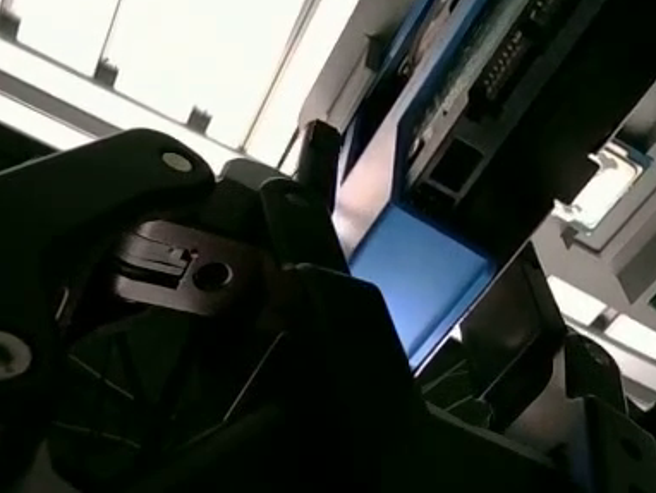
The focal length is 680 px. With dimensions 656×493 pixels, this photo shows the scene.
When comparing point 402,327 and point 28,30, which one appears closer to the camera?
point 402,327

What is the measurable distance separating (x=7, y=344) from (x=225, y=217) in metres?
0.04

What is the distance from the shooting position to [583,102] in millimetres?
101

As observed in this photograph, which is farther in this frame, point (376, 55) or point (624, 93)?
point (376, 55)

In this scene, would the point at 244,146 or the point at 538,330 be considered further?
the point at 244,146

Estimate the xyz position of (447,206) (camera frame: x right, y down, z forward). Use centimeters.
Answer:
(2.0, -0.7, 11.2)

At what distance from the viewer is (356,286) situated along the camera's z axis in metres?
0.10

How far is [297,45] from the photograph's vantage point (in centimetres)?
25.7

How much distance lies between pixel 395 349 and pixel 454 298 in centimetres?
3.3

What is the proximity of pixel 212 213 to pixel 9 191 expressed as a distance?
0.096 feet

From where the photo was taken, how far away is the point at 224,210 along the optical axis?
0.353 ft

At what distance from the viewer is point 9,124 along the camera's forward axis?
0.924ft

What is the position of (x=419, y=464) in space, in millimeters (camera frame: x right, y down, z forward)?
(10, 23, 71)

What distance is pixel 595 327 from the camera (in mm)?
308

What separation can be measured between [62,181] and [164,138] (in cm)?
2.3

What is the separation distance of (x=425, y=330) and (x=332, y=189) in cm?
3.2

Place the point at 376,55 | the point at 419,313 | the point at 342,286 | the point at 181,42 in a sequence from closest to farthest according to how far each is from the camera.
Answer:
the point at 342,286, the point at 419,313, the point at 376,55, the point at 181,42

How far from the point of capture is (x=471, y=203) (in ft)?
0.36

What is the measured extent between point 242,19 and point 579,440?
207 mm

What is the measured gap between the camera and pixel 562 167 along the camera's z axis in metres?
0.11

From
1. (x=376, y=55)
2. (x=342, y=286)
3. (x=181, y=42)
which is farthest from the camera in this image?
(x=181, y=42)

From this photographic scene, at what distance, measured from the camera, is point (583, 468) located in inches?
3.44

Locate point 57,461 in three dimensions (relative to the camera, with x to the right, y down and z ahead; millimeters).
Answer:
(-28, 22, 70)
